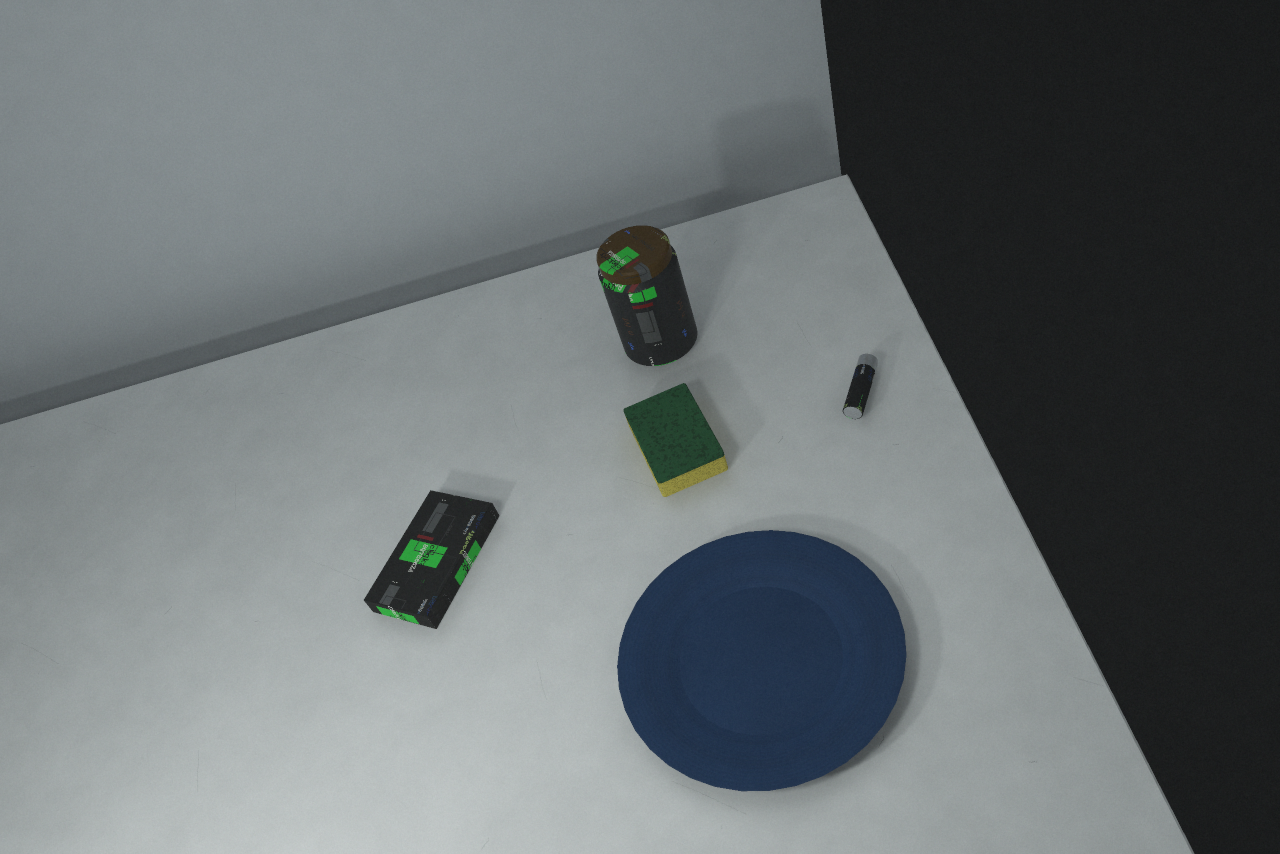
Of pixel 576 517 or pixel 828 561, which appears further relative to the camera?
pixel 576 517

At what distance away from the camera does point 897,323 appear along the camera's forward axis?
3.373 ft

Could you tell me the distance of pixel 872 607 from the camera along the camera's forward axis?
2.699 feet

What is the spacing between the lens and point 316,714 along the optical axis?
896 millimetres

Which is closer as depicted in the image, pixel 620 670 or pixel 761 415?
pixel 620 670

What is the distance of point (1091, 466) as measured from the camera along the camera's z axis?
5.706 feet

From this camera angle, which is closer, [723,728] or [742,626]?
[723,728]

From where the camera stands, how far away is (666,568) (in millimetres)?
888

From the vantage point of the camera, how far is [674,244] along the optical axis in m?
1.186

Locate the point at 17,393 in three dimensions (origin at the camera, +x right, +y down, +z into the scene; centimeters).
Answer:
(-77.8, -4.2, 134.1)

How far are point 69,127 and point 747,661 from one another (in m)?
0.874

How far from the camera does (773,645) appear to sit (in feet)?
2.730

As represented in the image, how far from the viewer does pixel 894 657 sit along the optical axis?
79.0 centimetres

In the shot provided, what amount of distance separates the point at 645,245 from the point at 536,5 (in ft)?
0.968

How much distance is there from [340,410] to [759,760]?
0.605 meters

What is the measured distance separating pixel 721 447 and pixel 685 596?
0.474ft

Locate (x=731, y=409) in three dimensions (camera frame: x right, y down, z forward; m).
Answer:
(0.086, -0.016, 1.007)
